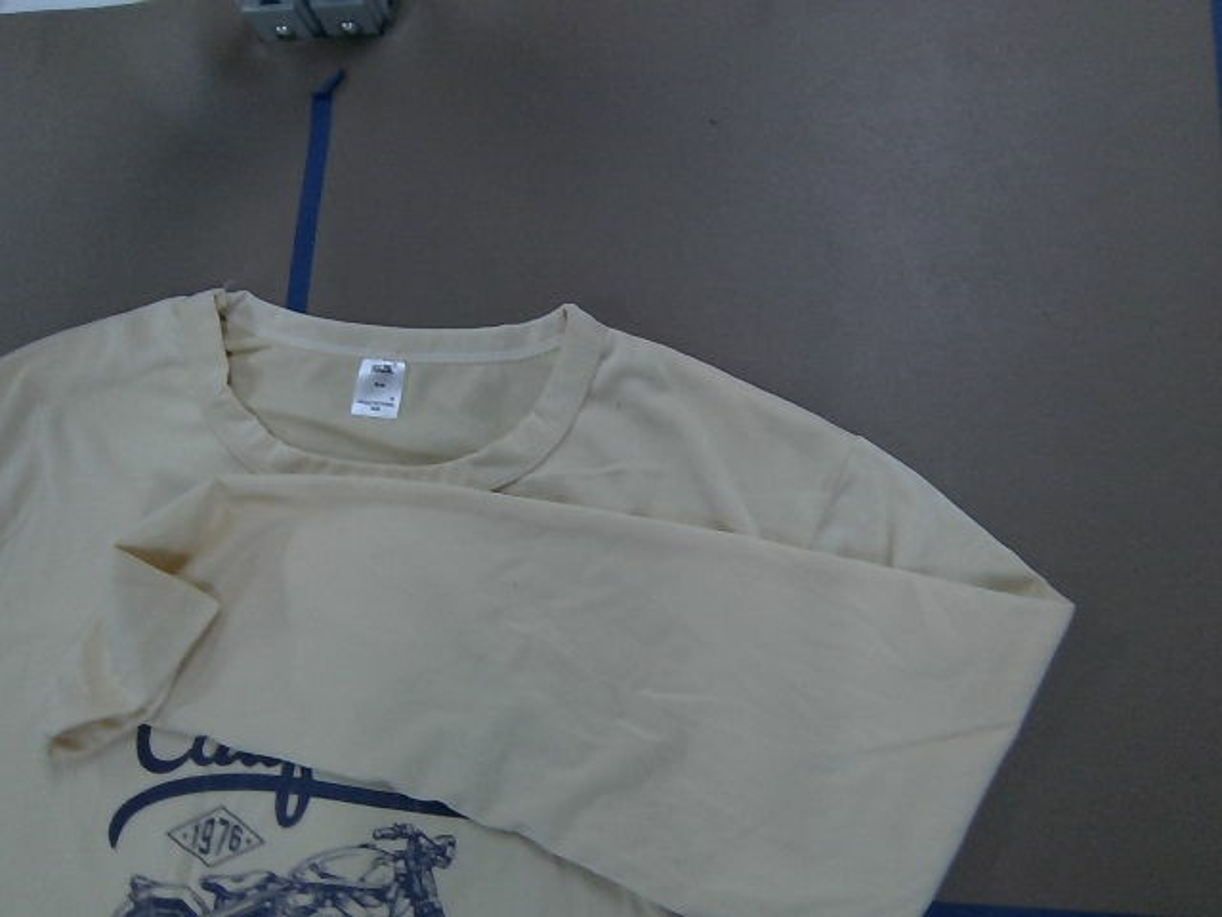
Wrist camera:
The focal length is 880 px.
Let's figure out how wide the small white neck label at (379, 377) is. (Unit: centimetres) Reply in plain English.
A grasp on the small white neck label at (379, 377) requires a jaw opening of about 2.2 centimetres.

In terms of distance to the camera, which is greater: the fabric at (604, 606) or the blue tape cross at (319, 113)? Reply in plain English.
Of the fabric at (604, 606) and the blue tape cross at (319, 113), the camera is farther from the blue tape cross.

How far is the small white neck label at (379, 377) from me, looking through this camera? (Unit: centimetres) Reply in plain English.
Relative to the camera, the small white neck label at (379, 377) sits at a depth of 38.7 centimetres.

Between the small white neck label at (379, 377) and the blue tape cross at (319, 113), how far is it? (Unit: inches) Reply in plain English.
The small white neck label at (379, 377) lies at a distance from the blue tape cross at (319, 113) of about 5.5 inches.

